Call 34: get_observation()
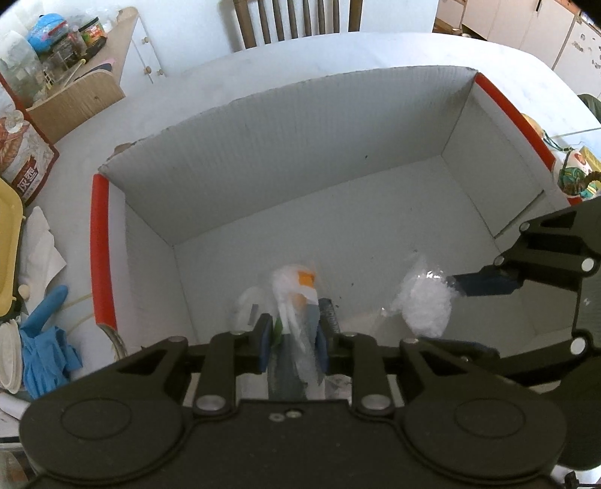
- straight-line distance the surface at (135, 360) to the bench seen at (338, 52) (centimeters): 43
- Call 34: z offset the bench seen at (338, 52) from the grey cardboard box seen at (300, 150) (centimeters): 14
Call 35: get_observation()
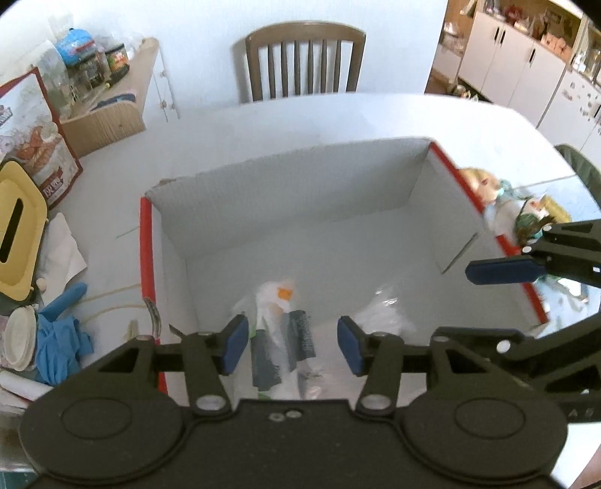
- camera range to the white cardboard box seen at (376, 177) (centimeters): 27
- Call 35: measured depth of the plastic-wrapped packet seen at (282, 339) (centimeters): 20
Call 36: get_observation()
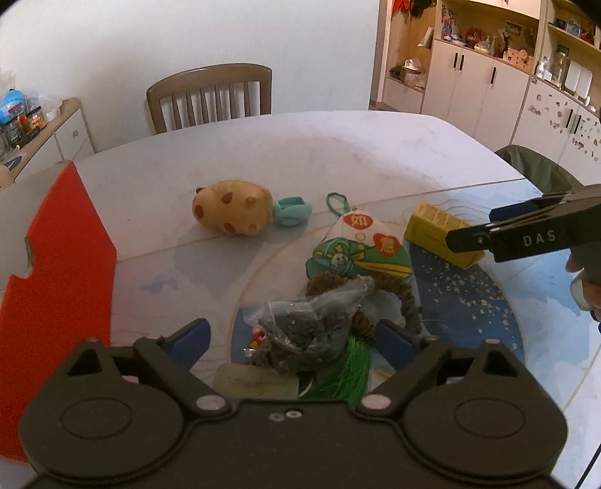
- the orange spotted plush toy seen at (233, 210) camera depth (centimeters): 22
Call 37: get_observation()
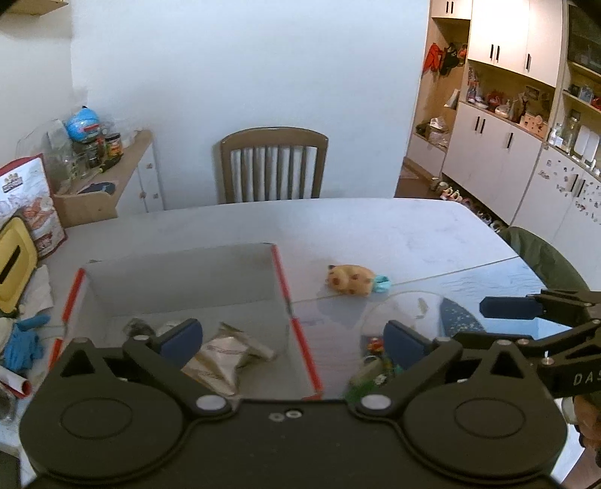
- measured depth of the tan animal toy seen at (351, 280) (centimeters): 42
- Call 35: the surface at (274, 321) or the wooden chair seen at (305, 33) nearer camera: surface at (274, 321)
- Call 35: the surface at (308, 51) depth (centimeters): 85
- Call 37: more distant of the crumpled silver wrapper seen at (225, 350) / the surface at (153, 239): surface at (153, 239)
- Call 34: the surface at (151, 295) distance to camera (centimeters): 15
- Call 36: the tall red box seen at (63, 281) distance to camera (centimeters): 13
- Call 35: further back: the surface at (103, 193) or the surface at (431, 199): surface at (103, 193)
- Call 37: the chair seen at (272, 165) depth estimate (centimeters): 120
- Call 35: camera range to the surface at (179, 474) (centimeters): 4
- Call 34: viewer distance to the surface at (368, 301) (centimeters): 20
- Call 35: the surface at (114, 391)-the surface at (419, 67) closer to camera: surface at (114, 391)
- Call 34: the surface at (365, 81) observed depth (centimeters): 15
